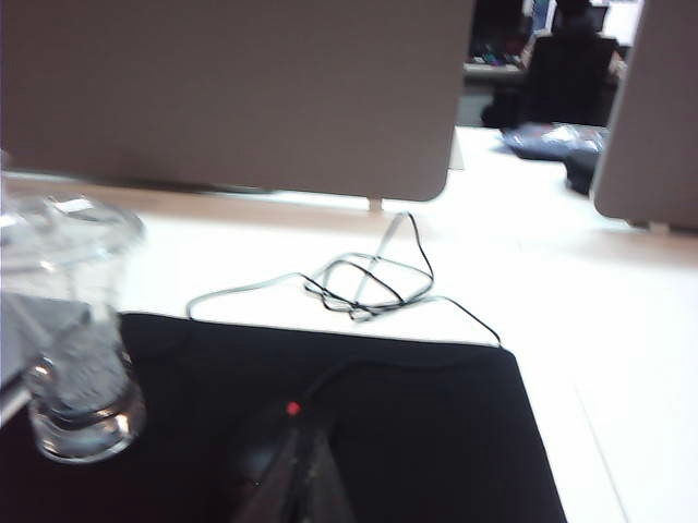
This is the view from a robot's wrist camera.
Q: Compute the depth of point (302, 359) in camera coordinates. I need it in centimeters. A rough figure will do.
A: 41 cm
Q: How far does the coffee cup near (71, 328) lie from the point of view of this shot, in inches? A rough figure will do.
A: 10 in
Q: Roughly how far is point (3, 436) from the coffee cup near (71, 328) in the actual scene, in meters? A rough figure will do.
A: 0.12 m
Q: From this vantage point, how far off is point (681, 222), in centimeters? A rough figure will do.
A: 69 cm
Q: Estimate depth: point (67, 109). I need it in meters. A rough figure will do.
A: 0.74 m
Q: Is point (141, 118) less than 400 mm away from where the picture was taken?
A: no
